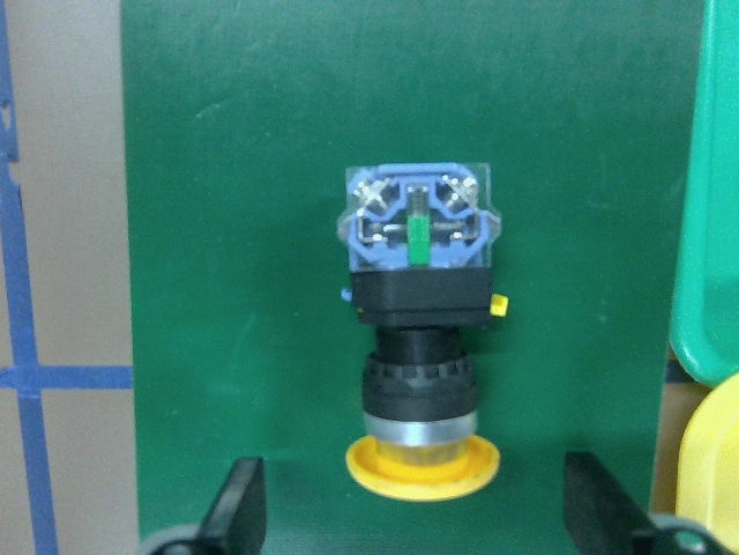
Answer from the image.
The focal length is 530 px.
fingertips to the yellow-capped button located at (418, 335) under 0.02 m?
No

